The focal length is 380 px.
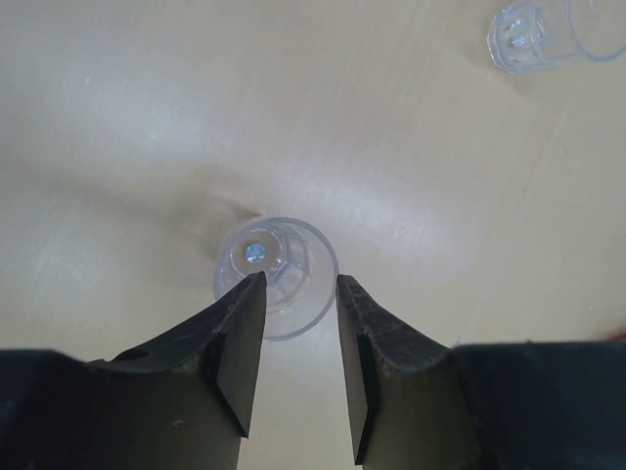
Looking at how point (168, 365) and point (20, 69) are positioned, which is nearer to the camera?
point (168, 365)

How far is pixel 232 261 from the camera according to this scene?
24.9cm

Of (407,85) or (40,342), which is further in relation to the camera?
(407,85)

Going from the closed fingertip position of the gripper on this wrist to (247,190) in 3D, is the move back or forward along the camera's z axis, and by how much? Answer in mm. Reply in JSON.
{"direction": "forward", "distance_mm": 97}

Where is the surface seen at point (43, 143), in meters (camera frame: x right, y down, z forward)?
(-0.149, -0.053, 0.207)

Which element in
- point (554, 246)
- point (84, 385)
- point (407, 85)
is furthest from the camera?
point (554, 246)

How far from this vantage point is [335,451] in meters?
0.304

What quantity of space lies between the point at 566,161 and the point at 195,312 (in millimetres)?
327

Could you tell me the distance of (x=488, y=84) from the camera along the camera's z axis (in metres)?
0.290

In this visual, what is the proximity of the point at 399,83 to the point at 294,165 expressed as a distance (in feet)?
0.312

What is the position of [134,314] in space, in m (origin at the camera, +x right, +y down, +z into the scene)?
(-0.113, 0.046, 0.238)

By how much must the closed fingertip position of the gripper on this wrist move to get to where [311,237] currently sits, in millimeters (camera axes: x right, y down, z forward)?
(3, -18, 115)

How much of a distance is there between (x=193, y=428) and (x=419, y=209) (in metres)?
0.250

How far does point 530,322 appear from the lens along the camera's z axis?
34.8 centimetres

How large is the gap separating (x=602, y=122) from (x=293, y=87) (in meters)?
0.280

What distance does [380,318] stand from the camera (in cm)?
9.8

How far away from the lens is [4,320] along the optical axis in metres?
0.216

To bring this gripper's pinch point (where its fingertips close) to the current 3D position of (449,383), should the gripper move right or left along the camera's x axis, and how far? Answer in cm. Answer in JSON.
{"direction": "right", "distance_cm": 1.9}

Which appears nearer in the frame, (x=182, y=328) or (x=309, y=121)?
(x=182, y=328)

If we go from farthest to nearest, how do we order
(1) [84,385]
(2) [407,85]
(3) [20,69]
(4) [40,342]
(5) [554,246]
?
(5) [554,246], (2) [407,85], (4) [40,342], (3) [20,69], (1) [84,385]

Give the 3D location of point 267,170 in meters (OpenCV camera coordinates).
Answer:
(-0.031, -0.045, 0.248)

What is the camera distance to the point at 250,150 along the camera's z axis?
24.3 cm

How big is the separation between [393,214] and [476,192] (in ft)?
0.249

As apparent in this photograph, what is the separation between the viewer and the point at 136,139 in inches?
8.71

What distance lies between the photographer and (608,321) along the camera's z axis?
1.254 ft

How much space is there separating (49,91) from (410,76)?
0.730 feet

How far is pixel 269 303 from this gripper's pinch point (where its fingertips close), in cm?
11.8
